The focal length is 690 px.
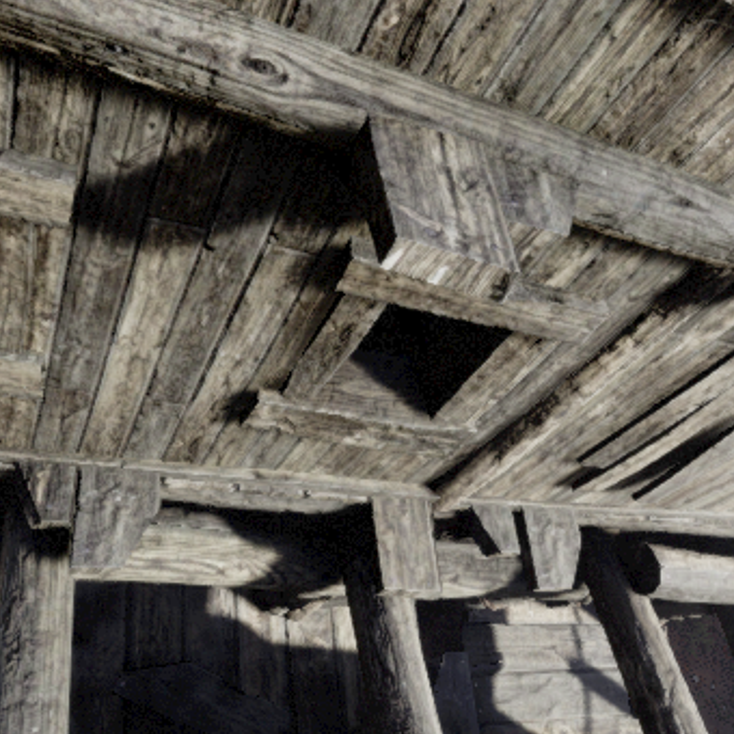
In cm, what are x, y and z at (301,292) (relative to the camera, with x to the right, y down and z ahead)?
(-30, -33, 303)

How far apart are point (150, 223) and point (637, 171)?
1831 millimetres

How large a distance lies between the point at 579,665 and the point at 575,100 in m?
7.93

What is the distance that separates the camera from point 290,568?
505 centimetres

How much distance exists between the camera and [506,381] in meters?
3.80

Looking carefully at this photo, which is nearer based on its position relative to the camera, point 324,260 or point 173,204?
point 173,204

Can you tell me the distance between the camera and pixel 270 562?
196 inches

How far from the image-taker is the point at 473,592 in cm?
582

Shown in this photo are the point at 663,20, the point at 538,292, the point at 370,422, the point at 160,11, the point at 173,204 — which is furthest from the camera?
the point at 370,422

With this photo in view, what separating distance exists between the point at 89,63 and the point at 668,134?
2037 mm

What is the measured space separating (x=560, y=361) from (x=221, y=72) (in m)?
2.45

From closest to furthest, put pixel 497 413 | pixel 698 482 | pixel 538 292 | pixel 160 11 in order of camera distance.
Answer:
1. pixel 160 11
2. pixel 538 292
3. pixel 497 413
4. pixel 698 482

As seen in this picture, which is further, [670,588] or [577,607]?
[577,607]

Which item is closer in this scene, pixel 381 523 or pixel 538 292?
pixel 538 292

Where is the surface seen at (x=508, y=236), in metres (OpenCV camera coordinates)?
(0.42, -0.40, 2.16)

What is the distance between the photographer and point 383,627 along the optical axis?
15.0 feet

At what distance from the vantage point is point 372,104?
2.16 meters

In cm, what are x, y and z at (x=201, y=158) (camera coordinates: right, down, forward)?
(-58, -73, 235)

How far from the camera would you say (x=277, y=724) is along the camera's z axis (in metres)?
6.53

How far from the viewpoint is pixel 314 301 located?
10.1ft

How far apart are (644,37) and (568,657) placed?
7.93 meters

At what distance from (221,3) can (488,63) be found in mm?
873

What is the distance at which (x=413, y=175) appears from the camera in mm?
2089
